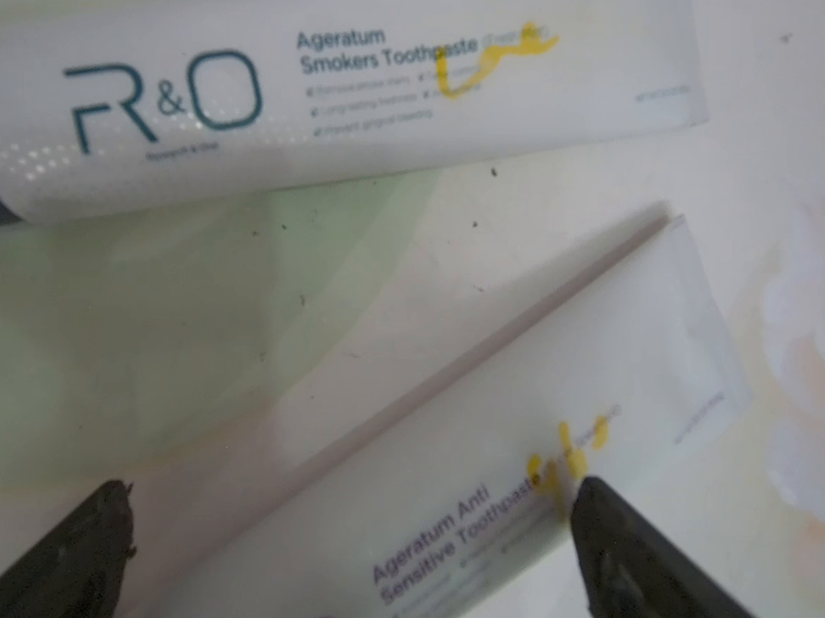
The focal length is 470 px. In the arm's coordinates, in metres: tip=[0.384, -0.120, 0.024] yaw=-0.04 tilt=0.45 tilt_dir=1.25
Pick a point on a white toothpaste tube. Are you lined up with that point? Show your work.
White toothpaste tube: pixel (519, 43)
Where the gripper would land: (363, 511)
Offset right in the image ≈ 0.031 m
Offset up in the image ≈ 0.089 m
Image right, in the arm's axes = (cos(yaw), sin(yaw)) = (cos(-0.04), sin(-0.04)) = (0.999, -0.040)
Image up, in the arm's axes = (-sin(yaw), cos(yaw)) = (0.040, 0.999)
Move = offset right * image right + offset up * image up = 0.031 * (0.999, -0.040) + 0.089 * (0.040, 0.999) = (0.035, 0.088) m
New position = tip + move = (0.384, -0.120) + (0.035, 0.088) = (0.419, -0.032) m
Distance to move = sqrt(0.035^2 + 0.088^2) = 0.095 m
Lined up (within 0.02 m)? 0.095 >= 0.02, so no
